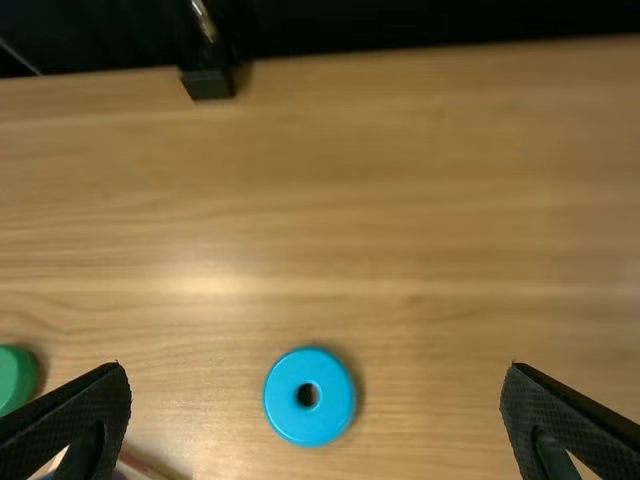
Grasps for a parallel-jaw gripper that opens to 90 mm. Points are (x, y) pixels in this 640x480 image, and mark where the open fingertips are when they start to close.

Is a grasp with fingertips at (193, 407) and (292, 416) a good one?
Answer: No

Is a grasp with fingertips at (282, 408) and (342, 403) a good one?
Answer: No

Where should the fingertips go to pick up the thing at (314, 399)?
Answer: [[309, 462], [313, 334]]

